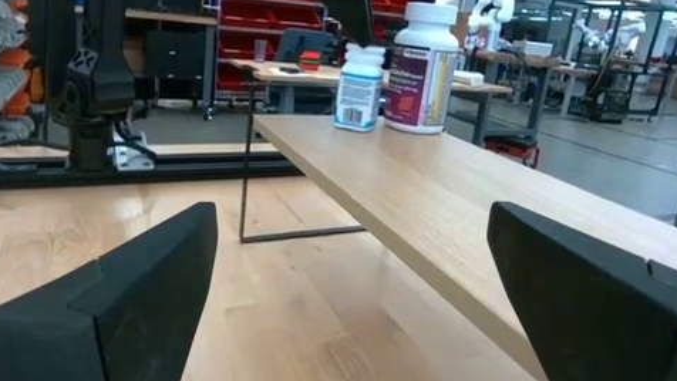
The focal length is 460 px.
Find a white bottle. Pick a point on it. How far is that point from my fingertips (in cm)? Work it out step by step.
Where the fingertips would meet: pixel (352, 217), depth: about 10.9 cm
White bottle: pixel (360, 73), depth: about 43.3 cm
Forward = object depth - fingertip depth = 43.3 - 10.9 = 32.4 cm
Right of the fingertips: about 3.9 cm
Down from the fingertips: about -8.0 cm
Distance = sqrt(forward^2 + right^2 + down^2) = sqrt(32.4^2 + 3.9^2 + (-8.0)^2) = 33.6 cm
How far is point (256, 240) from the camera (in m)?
0.52
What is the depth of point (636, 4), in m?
4.76
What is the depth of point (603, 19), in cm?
489.5
